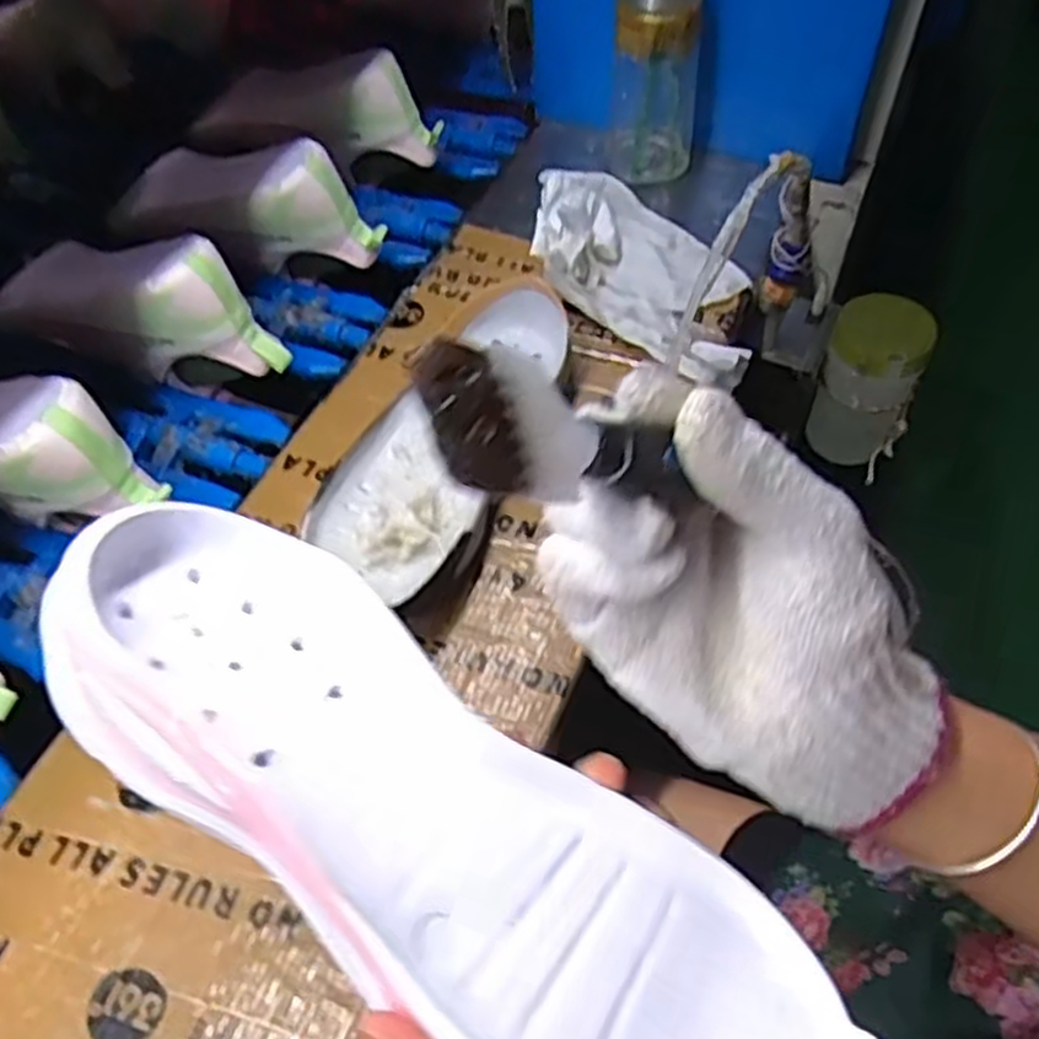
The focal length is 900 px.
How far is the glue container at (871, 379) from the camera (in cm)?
67.8
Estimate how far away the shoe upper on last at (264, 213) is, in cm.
71.7
